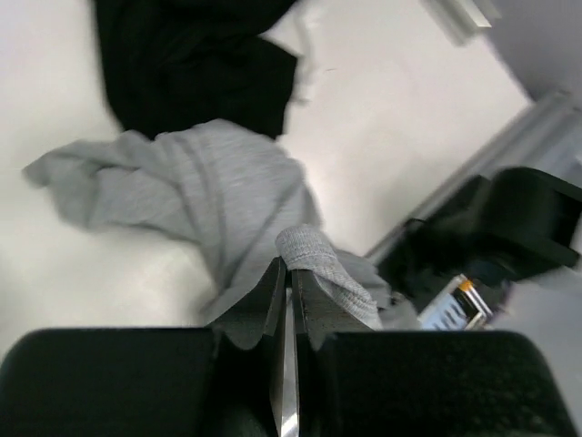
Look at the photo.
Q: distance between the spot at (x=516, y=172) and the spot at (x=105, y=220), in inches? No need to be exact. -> about 13 in
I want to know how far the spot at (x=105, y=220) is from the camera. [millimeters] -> about 271 mm
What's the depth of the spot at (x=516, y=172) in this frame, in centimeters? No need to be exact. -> about 28 cm
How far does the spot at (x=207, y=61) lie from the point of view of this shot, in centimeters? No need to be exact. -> about 34 cm
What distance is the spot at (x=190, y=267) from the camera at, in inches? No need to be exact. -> about 13 in
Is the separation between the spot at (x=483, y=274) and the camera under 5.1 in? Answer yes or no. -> no
